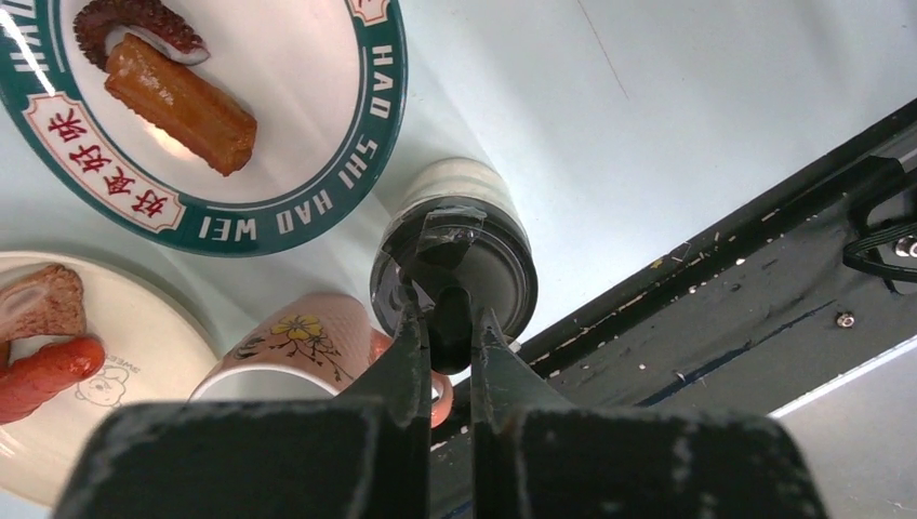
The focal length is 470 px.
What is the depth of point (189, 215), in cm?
25.7
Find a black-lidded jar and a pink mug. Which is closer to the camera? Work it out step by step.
Black-lidded jar: at (453, 240), depth ≈ 16.1 cm
Pink mug: at (316, 345), depth ≈ 21.1 cm
Comparison: 16.1 < 21.1
Answer: black-lidded jar
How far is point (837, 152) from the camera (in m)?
0.267
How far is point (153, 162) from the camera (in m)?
0.253
